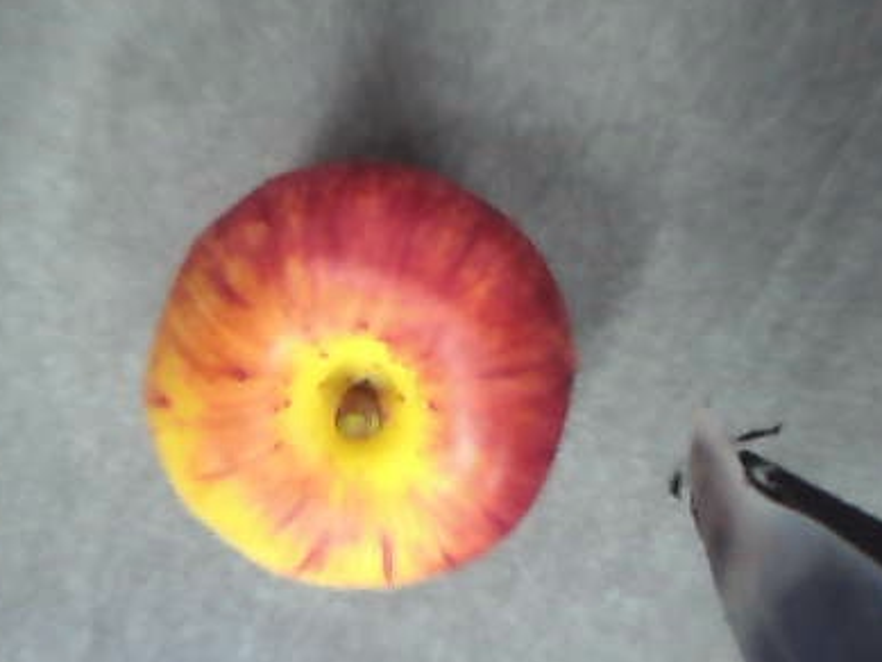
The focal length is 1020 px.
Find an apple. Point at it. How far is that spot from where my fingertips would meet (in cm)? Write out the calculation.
Where the fingertips would meet: at (345, 457), depth ≈ 13.4 cm
Apple: at (361, 375), depth ≈ 15.6 cm
Ahead = object depth - fingertip depth = 15.6 - 13.4 = 2.2 cm
Right of the fingertips ≈ 0.2 cm
Down from the fingertips ≈ -0.8 cm
Distance = sqrt(ahead^2 + right^2 + down^2) = sqrt(2.2^2 + 0.2^2 + (-0.8)^2) = 2.3 cm
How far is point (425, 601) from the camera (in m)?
0.216
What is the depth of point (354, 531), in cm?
15.8
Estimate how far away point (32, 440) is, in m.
0.222
